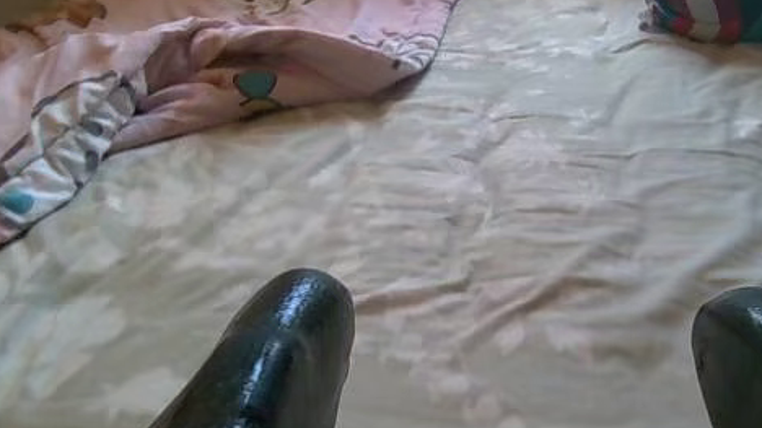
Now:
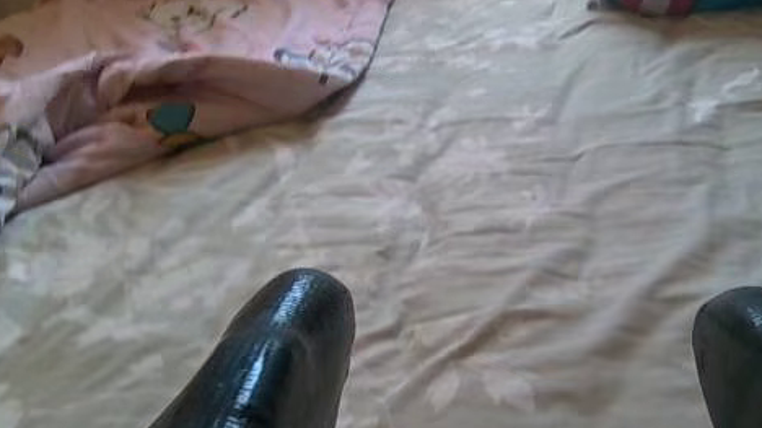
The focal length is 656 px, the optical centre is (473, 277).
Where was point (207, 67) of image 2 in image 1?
[293, 41]
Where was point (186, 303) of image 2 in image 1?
[269, 244]
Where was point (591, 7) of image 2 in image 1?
[643, 27]
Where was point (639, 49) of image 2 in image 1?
[688, 69]
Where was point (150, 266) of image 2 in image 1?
[237, 210]
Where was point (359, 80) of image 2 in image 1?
[425, 70]
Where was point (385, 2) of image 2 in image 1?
[447, 4]
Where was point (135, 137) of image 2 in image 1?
[221, 98]
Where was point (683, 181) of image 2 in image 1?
[727, 186]
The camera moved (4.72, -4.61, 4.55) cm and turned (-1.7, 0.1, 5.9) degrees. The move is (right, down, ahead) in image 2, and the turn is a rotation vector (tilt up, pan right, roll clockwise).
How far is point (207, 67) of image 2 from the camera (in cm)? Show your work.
In image 1: (293, 41)
Lens distortion: small
Corrected for the turn = (293, 41) rotated by (1.7, -0.1, -5.9) degrees = (265, 39)
Shift in x = 265 - 207 = 58 px
Pixels from centre = 265 - 473 = -208 px
Depth = (focal length * move right - pixels from centre * move ahead) / shift = (656 * 4.72 - (-208) * 4.55) / 58 = (3096.32 - (-946.4)) / 58 = 4042.72 / 58 = 69.7 cm
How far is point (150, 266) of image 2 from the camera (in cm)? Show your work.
In image 1: (237, 210)
Lens distortion: small
Corrected for the turn = (237, 210) rotated by (1.7, -0.1, -5.9) degrees = (228, 215)
Shift in x = 228 - 150 = 78 px
Pixels from centre = 228 - 473 = -245 px
Depth = (focal length * move right - pixels from centre * move ahead) / shift = (656 * 4.72 - (-245) * 4.55) / 78 = (3096.32 - (-1114.75)) / 78 = 4211.07 / 78 = 54.0 cm
